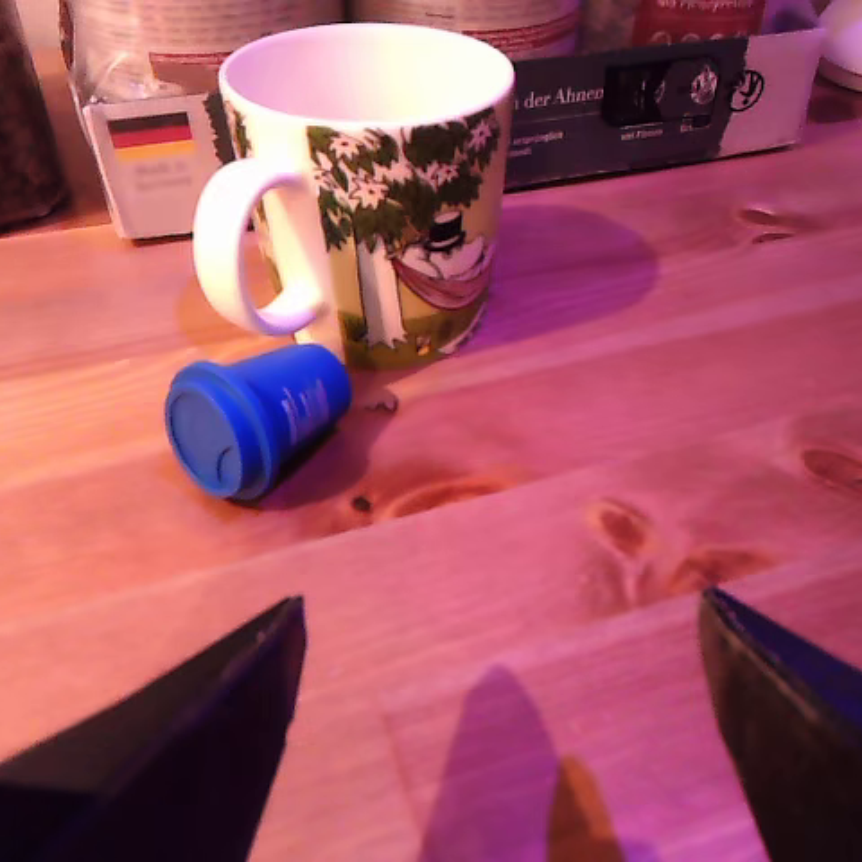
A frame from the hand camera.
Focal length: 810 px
> How wide should I open the fingers to get around the blue coffee capsule?
33 mm
> I need the length of the blue coffee capsule.
46 mm
> What distance is the mug from the camera at?
200 mm
> Quick one: depth of the blue coffee capsule?
195 mm
